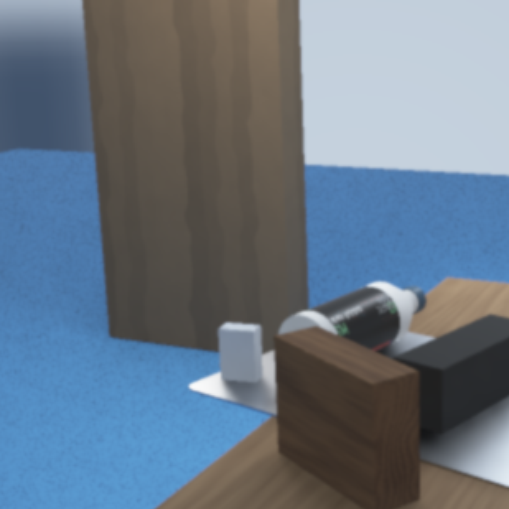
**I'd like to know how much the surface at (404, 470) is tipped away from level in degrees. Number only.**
90

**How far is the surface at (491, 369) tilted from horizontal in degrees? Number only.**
90

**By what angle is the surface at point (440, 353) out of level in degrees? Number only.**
0

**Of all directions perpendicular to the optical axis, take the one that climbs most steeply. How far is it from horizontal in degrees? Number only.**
76

